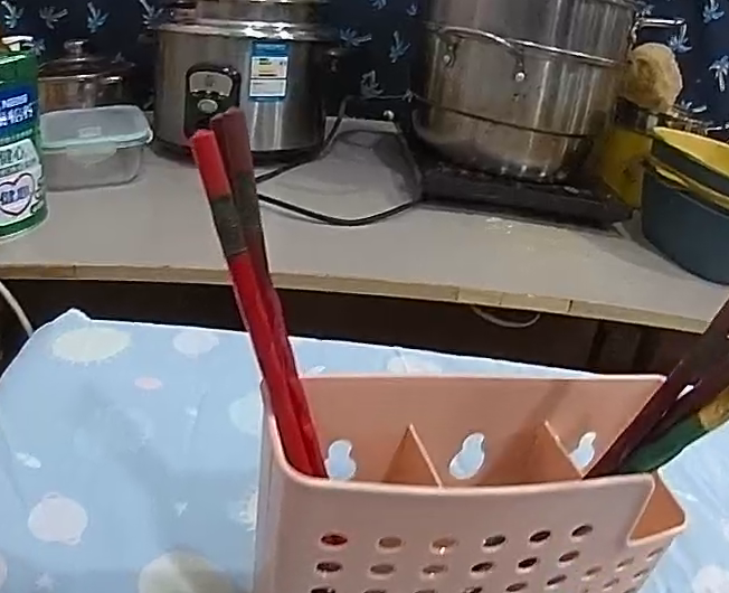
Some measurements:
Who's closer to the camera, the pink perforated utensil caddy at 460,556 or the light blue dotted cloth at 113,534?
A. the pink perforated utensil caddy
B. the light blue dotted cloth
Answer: A
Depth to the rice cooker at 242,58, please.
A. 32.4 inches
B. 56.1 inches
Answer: A
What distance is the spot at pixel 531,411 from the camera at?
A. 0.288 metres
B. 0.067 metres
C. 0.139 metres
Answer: A
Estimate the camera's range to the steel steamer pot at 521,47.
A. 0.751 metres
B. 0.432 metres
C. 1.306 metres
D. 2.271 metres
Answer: A
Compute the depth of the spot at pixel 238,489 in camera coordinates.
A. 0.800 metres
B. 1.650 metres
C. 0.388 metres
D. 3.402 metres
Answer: C
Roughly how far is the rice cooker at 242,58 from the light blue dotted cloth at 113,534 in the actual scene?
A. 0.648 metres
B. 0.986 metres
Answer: A
